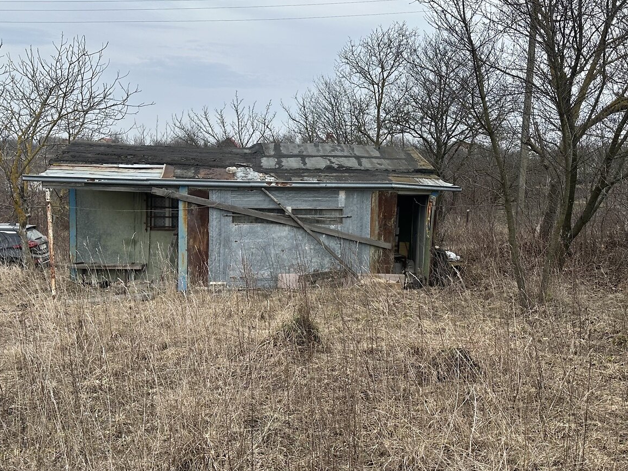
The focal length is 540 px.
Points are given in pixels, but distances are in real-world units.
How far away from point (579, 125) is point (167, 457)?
32.1 ft

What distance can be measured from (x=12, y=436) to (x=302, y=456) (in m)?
2.30

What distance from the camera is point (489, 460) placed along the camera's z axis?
373 centimetres

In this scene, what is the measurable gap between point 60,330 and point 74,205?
4.89 metres

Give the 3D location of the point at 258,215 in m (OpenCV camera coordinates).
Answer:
(-1.07, -0.39, 10.53)

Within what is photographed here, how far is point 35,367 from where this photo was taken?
5.47 m

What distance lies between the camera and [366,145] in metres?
13.1

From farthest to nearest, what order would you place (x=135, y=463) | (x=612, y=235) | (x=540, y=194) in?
(x=540, y=194) > (x=612, y=235) > (x=135, y=463)

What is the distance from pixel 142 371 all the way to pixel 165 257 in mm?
5816

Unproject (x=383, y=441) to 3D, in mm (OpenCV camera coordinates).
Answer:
(517, 1539, 4068)

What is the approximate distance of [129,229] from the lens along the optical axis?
1111cm

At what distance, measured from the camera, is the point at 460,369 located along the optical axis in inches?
206

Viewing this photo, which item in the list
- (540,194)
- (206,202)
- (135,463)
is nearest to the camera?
(135,463)

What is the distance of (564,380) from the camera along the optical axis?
496 centimetres

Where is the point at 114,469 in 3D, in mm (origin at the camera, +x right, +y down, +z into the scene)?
(-1295, 1518, 3599)

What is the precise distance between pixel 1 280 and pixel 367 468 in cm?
919

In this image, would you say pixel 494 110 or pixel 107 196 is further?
pixel 494 110

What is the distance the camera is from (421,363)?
5.46 meters

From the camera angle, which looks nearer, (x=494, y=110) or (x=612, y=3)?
(x=612, y=3)

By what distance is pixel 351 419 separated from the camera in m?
4.32

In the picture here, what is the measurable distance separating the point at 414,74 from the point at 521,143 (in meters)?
5.77

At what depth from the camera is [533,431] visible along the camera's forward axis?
162 inches

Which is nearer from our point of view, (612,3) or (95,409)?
(95,409)
